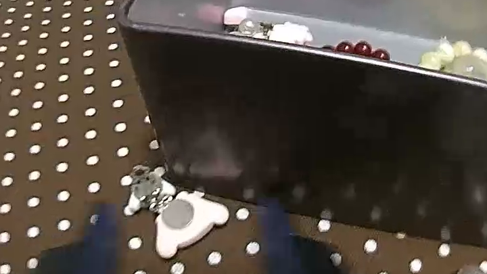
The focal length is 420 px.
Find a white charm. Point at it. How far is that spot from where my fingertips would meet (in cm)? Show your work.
Where the fingertips would meet: at (187, 228), depth: about 12.9 cm
White charm: at (186, 219), depth: about 12.7 cm
Forward = object depth - fingertip depth = 12.7 - 12.9 = -0.2 cm
Right of the fingertips: about 0.0 cm
Down from the fingertips: about -0.3 cm
Straight-line distance = sqrt(forward^2 + right^2 + down^2) = sqrt((-0.2)^2 + 0.0^2 + (-0.3)^2) = 0.4 cm
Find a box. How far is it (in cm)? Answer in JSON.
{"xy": [355, 140], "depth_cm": 9.1}
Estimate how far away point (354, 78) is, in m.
0.077
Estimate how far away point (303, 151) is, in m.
0.102
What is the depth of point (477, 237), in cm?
10.2
